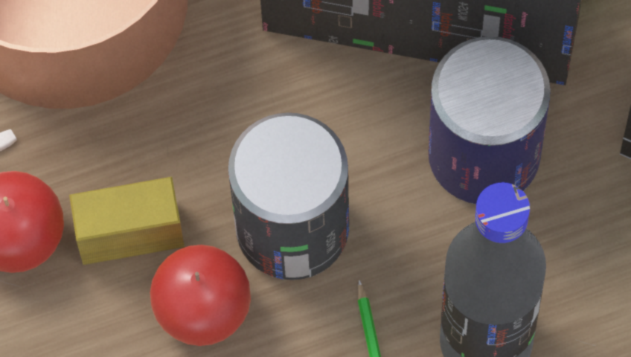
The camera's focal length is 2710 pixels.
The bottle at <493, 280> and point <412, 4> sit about 24 cm from each other.
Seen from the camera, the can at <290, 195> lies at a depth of 166 cm.
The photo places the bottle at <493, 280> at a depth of 158 cm.
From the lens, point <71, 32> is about 183 cm away.
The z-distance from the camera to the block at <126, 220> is 173 cm.
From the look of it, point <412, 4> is 174 cm from the camera.
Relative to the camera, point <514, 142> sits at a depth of 168 cm.
